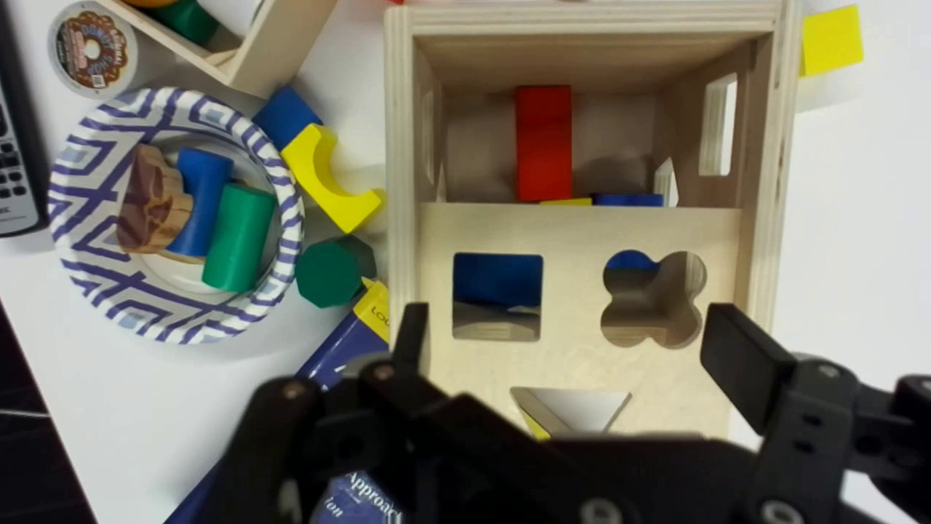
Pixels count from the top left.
Of the blue block at (286, 115) and the patterned bowl at (143, 288), which object has the smaller physical size?
blue block
Horizontally, relative to the patterned bowl at (143, 288), is the green block at (337, 260) left or right in the picture?
right
Down or up in the picture: which way must the box at (677, 68) go to end up at the patterned bowl at (143, 288)?
down
